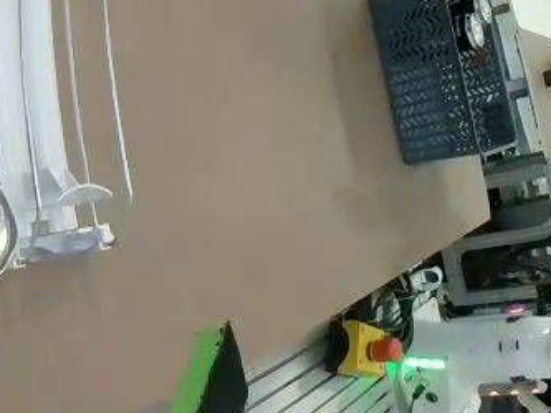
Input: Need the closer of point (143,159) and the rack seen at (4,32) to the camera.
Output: the rack seen at (4,32)
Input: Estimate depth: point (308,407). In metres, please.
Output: roughly 0.836m
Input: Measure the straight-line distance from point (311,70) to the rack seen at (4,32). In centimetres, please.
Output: roughly 40.7cm
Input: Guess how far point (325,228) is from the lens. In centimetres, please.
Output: roughly 70.1cm
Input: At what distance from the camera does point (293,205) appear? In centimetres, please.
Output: roughly 65.9cm
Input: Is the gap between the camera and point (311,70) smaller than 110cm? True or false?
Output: true
